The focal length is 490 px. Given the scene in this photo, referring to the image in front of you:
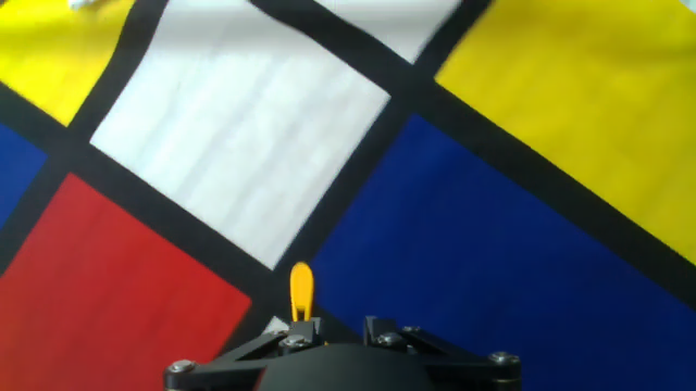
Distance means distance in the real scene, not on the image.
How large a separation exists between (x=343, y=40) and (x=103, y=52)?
17.7 cm

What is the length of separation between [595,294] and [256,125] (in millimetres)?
274

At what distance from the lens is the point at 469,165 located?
35.6 centimetres

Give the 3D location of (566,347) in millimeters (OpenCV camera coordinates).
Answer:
(155, 113, 356)

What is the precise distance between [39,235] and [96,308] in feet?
0.228

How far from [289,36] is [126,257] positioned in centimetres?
20.4

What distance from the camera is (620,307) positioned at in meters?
0.354

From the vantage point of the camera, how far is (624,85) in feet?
1.143

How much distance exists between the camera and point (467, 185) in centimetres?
35.6

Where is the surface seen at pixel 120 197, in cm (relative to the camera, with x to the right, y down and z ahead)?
(-17.2, 0.5, 36.7)

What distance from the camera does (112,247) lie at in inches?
14.47

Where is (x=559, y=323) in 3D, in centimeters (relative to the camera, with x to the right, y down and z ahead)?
(15.0, 9.5, 35.6)

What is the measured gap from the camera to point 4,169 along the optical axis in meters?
0.368

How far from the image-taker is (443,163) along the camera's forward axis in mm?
356

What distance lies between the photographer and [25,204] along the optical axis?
0.369 metres

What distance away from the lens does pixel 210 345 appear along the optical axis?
0.367m

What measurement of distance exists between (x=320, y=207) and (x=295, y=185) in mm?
25

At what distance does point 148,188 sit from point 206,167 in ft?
0.150
